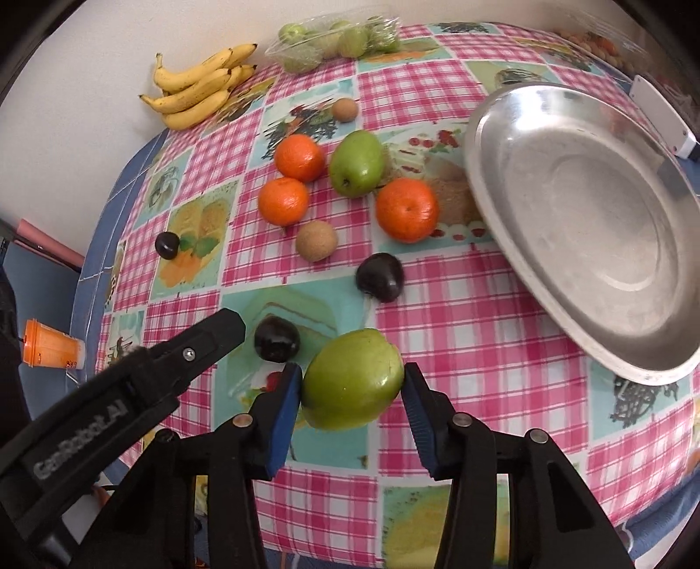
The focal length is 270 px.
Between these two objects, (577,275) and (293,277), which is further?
(293,277)

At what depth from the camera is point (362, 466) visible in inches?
5.05

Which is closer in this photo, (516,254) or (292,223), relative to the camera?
(516,254)

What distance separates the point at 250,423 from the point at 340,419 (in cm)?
4.1

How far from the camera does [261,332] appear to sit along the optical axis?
149mm

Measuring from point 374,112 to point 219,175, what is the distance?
177mm

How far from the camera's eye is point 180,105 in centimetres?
30.8

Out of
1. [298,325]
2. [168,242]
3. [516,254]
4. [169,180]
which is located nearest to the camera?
[516,254]

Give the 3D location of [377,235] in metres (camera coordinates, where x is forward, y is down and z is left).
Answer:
(0.167, -0.042, -0.018)

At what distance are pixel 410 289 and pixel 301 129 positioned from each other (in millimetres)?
202

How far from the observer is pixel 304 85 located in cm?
25.5

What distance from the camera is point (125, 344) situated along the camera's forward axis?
0.236 m

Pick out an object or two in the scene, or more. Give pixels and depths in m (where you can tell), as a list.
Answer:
- orange cup [47,345]
- empty metal dish [582,210]
- large green apple [352,378]: 0.099 m

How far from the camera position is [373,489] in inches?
4.78

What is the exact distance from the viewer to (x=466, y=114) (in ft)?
0.565

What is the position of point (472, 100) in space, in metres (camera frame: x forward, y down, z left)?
(0.175, -0.184, -0.113)

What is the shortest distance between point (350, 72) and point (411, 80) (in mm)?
86

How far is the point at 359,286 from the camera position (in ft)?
0.479
